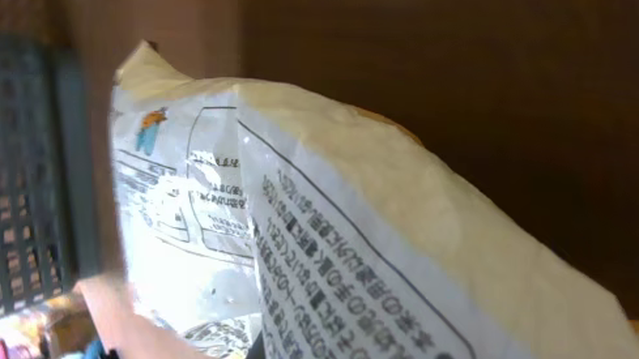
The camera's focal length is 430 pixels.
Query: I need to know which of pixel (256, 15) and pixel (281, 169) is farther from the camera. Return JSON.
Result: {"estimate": "pixel (256, 15)"}
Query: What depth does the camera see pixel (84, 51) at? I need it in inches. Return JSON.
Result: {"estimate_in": 19.1}
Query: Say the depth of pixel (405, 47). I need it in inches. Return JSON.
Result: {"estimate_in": 4.6}
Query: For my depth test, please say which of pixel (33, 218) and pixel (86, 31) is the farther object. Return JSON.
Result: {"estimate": "pixel (33, 218)"}
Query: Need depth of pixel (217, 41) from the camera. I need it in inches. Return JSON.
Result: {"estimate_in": 8.2}
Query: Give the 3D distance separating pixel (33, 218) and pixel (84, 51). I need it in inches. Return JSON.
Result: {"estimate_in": 8.9}
